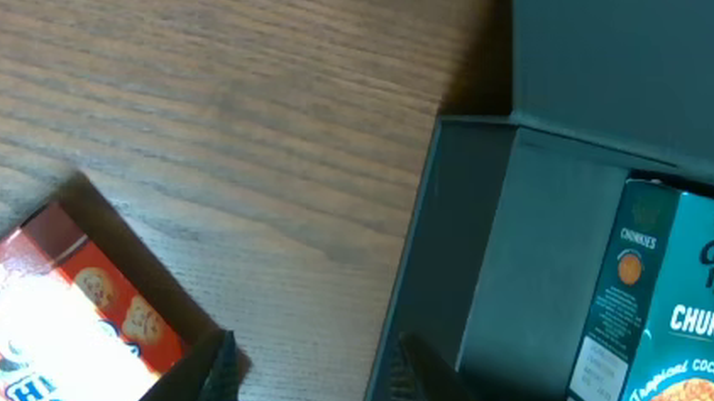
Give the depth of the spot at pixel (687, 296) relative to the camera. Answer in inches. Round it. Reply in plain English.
Around 11 inches.
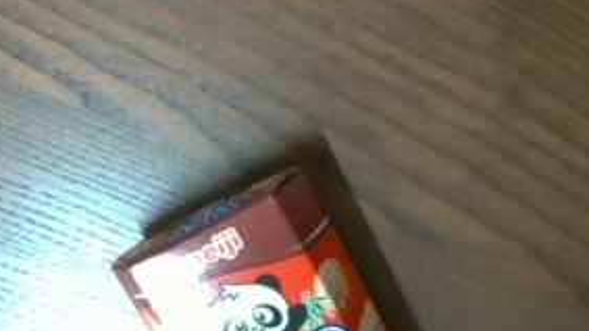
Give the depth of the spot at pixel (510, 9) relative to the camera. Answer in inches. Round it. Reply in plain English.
Around 10 inches.
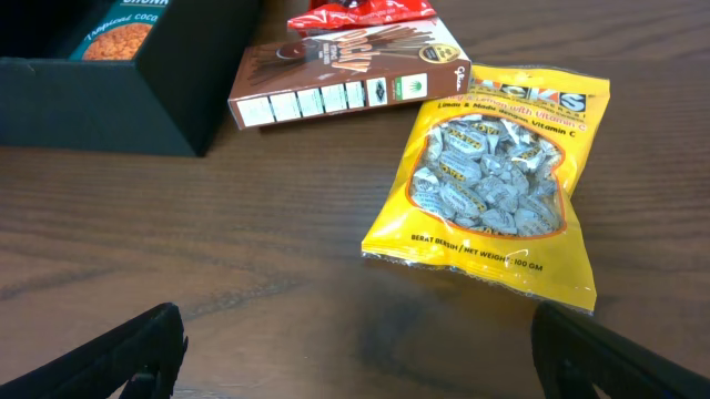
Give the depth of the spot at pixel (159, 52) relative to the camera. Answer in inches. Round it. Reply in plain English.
Around 8 inches.
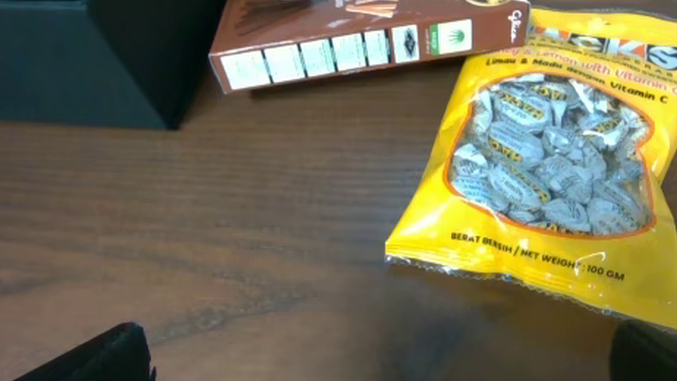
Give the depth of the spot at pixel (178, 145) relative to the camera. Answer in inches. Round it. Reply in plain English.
Around 10 inches.
